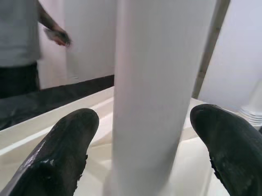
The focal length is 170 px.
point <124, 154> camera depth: 9.5 cm.
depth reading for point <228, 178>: 6.6 cm.
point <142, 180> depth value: 9.6 cm.
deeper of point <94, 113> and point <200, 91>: Point <200, 91>.
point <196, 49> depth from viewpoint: 7.6 cm.
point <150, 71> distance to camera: 7.5 cm.
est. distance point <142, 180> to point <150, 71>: 6.4 cm.
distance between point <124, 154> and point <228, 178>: 5.2 cm.
